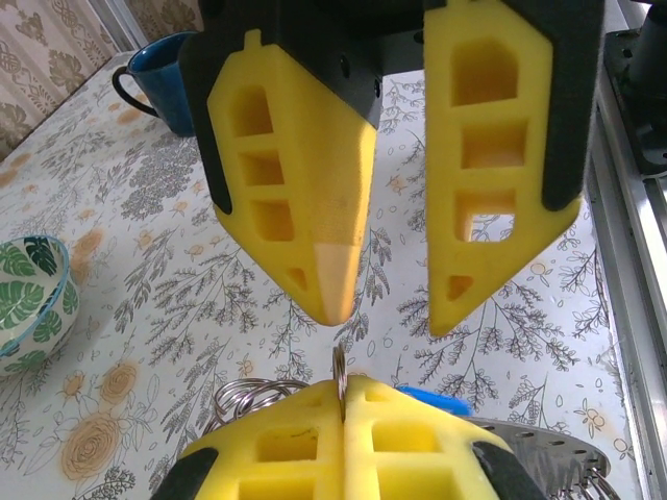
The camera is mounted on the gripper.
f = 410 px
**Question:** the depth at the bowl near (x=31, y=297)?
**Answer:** 13.5 inches

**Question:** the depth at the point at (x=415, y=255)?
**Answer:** 11.6 inches

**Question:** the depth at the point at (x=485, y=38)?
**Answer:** 2.5 inches

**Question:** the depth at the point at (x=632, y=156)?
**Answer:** 12.1 inches

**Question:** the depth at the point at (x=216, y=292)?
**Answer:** 12.5 inches

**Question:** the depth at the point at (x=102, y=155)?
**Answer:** 19.7 inches

